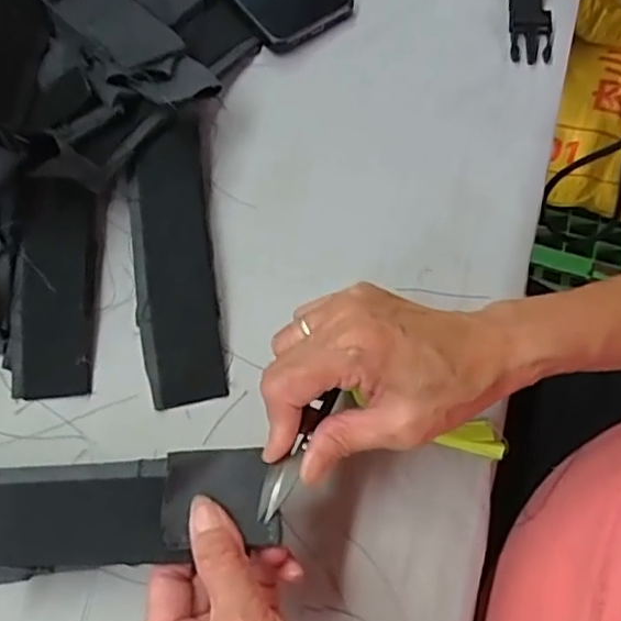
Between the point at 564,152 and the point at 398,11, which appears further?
the point at 564,152

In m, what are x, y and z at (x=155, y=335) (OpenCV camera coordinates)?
(-0.091, 0.014, 0.382)

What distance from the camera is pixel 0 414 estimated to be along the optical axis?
0.379m

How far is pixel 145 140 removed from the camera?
41.3 centimetres

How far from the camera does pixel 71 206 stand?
1.286ft

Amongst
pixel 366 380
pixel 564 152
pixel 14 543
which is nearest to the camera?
pixel 366 380

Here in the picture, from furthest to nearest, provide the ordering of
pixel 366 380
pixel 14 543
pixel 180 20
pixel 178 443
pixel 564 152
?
1. pixel 564 152
2. pixel 180 20
3. pixel 178 443
4. pixel 14 543
5. pixel 366 380

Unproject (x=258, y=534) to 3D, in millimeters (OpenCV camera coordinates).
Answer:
(-24, 102, 300)

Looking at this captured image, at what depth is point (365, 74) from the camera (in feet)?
1.529

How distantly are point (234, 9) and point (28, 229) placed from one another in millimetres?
222

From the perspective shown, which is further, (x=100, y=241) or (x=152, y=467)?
(x=100, y=241)

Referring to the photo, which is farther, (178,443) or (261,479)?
(178,443)

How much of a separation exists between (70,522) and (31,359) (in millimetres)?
111

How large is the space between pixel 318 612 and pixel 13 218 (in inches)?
11.16

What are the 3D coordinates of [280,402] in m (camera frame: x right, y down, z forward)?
(-0.013, 0.040, 0.289)

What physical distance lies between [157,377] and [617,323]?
248 mm

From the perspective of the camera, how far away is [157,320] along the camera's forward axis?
0.385m

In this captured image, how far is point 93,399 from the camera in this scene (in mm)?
382

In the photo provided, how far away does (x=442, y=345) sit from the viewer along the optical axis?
29.8cm

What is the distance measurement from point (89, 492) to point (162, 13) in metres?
0.316

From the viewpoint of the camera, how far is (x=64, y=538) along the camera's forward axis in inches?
12.33

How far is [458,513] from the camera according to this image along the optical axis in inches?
14.44

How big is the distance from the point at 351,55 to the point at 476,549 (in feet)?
1.117
